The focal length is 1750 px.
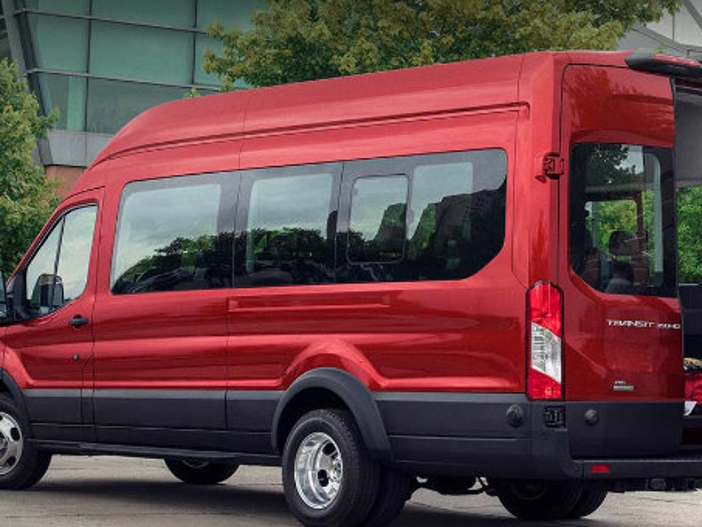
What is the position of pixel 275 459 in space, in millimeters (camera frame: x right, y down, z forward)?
(-446, 1160, 10427)

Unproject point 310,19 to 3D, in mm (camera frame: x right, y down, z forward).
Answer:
(-559, -3418, 24622)

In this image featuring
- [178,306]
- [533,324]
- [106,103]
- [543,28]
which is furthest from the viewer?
[106,103]

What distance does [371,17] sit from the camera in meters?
24.3

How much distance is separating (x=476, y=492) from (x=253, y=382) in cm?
165

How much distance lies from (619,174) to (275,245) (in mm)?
2241

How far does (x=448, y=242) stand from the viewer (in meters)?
9.48

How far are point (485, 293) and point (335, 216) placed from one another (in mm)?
1352

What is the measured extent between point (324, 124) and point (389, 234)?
0.95 metres

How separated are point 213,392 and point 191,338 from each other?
42 centimetres

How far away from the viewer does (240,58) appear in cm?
2545

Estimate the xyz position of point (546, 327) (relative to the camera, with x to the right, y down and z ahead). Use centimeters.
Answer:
(99, 33, 886)

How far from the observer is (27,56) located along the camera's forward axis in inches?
1441

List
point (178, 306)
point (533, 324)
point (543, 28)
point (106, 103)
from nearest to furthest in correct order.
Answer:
point (533, 324), point (178, 306), point (543, 28), point (106, 103)

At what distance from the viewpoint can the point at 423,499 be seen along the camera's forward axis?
12.8m

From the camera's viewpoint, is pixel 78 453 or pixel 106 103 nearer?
pixel 78 453

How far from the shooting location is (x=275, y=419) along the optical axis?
10.2 m

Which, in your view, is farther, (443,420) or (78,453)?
(78,453)

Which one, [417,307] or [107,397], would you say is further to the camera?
[107,397]

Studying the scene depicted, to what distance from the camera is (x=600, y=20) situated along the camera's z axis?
26.3 m

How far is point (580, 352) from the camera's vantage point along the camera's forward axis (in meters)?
8.89

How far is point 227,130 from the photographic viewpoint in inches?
438

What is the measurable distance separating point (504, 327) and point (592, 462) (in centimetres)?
83
